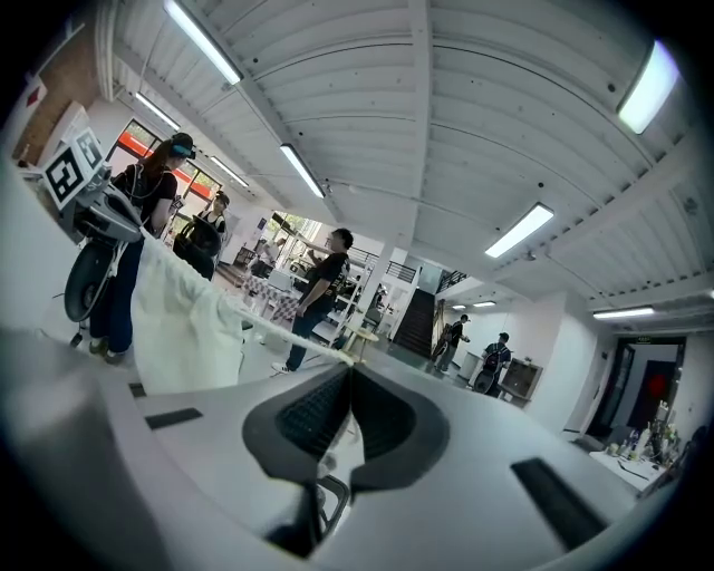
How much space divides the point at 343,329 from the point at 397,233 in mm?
2466

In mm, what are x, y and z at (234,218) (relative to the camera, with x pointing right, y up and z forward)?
(-3557, 1866, 4185)

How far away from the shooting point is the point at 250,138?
84.85 inches

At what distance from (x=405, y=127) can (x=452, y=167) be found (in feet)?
2.206

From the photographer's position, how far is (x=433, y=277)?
443.5cm

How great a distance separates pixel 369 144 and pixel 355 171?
2.086ft

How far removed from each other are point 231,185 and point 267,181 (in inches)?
58.80

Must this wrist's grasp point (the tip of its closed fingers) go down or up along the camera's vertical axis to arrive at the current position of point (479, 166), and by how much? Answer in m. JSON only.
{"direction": "up", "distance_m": 1.238}

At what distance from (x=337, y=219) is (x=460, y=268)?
10.057 feet

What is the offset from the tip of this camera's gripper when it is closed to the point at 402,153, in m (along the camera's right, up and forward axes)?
(0.562, 1.546, 1.538)

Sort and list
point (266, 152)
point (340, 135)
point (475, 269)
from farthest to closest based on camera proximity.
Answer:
point (475, 269)
point (266, 152)
point (340, 135)

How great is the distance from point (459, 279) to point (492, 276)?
111.8cm

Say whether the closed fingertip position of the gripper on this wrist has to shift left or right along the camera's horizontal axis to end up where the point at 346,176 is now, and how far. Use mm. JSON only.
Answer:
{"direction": "left", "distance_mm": 131}

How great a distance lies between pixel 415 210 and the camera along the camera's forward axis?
7.577ft

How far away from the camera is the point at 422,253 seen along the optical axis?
3499 millimetres

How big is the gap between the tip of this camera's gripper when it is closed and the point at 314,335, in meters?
3.576

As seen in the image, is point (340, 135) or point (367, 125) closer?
point (367, 125)

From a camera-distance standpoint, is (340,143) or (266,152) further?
(266,152)

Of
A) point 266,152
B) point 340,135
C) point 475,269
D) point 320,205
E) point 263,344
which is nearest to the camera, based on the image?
point 340,135

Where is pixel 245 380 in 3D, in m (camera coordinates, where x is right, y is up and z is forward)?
(-1.045, -0.964, 1.304)

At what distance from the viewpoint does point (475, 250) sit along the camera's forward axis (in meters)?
2.713

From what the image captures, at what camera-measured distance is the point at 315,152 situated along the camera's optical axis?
2178mm

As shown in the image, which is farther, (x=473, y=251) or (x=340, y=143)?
(x=473, y=251)

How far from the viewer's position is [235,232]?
4.252m

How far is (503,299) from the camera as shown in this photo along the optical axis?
345.0cm

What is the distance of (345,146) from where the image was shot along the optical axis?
1.882 metres

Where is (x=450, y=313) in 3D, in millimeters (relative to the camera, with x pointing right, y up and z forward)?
(2786, -970, 4462)
